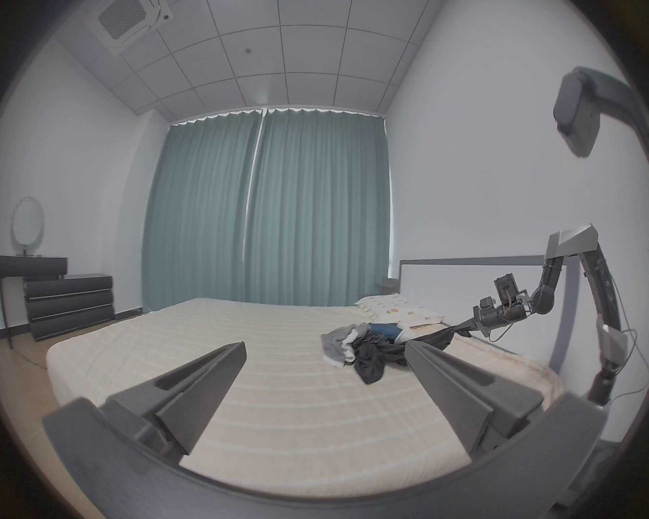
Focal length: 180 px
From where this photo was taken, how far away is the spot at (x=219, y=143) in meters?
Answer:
Measured from the camera, the spot at (x=219, y=143) is 1.88 m away.
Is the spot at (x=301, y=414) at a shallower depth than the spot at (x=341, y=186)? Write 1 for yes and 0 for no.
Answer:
1
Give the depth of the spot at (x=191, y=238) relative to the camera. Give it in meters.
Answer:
The depth of the spot at (x=191, y=238) is 1.85 m.
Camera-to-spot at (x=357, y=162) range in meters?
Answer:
Looking through the camera, the spot at (x=357, y=162) is about 2.01 m away.
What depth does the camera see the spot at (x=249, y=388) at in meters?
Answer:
The camera is separated from the spot at (x=249, y=388) by 0.45 m.
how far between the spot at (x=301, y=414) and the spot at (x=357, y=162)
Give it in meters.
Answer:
Measured point to point, the spot at (x=301, y=414) and the spot at (x=357, y=162) are 2.36 m apart.
